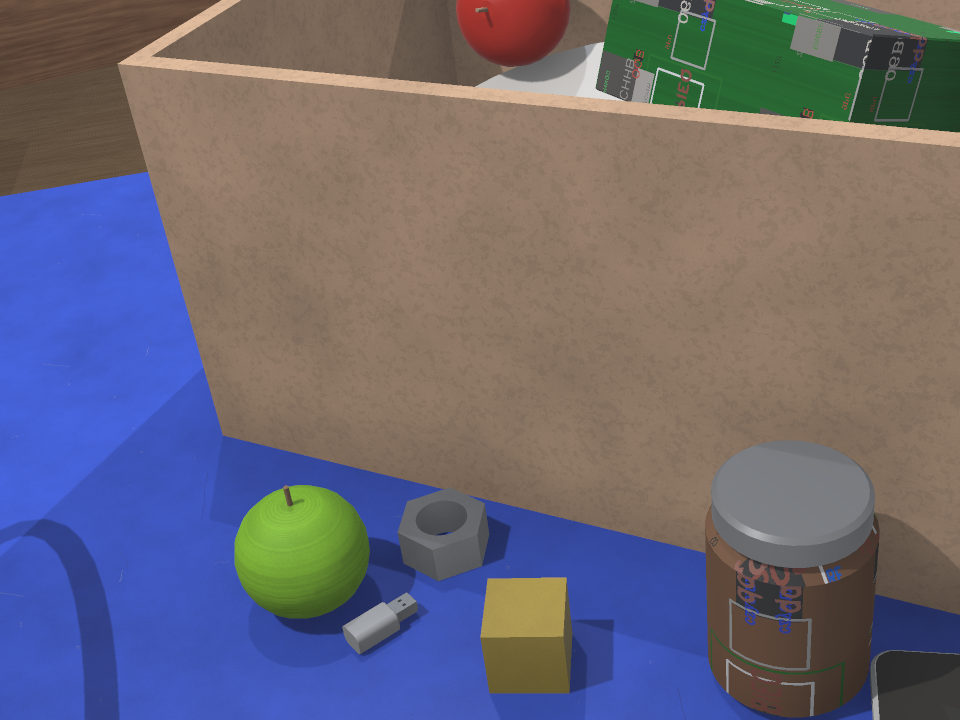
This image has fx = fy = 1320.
Distance between the block at <527, 635> and the surface at <925, 529> please
Options: 0.172 meters | 0.331 meters
0.172 meters
Distance between the plug at <378, 623> and the surface at <249, 312> please
Options: 0.178 meters | 0.306 meters
0.178 meters
Distance between the nut at <438, 520> and the jar at <791, 577> please
Options: 0.075 meters | 0.125 meters | 0.348 meters | 0.208 meters
0.208 meters
Distance between the surface at <283, 59> and the surface at <392, 57> please
Options: 0.035 meters | 0.020 meters | 0.114 meters | 0.064 meters
0.114 meters
Distance between the surface at <675, 255> and the surface at <247, 452> please
Options: 0.095 meters | 0.139 meters | 0.203 meters | 0.295 meters
0.295 meters
Between the nut at <438, 520> and the block at <527, 635>, which is at greater depth?
Options: the nut | the block
the nut
